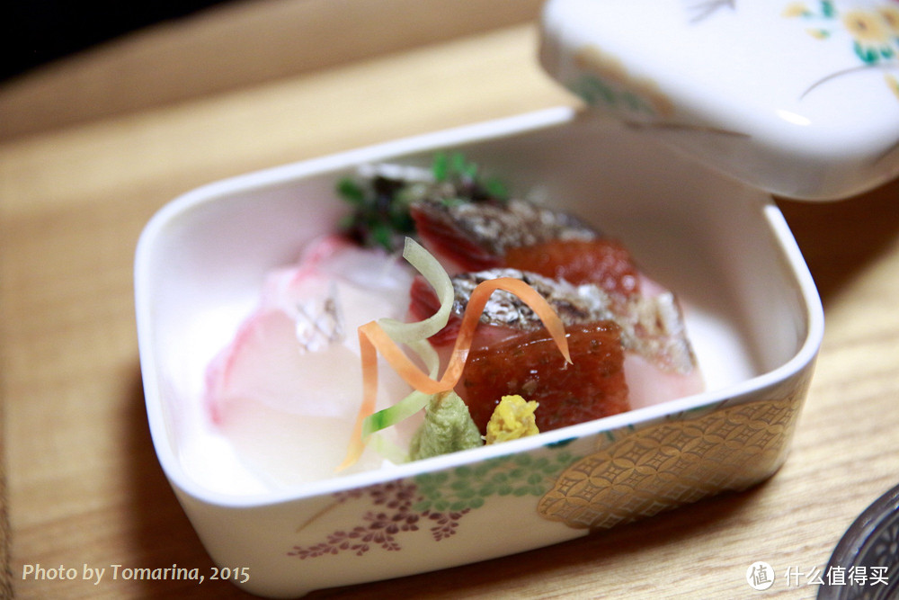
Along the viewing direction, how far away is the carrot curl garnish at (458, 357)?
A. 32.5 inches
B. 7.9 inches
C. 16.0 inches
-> B. 7.9 inches
